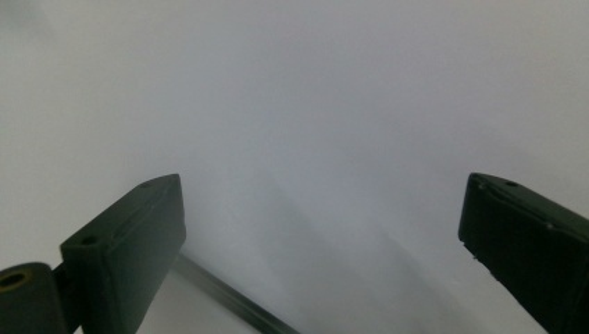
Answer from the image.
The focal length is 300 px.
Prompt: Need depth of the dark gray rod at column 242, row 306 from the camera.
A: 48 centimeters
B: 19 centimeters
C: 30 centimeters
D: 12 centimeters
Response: D: 12 centimeters

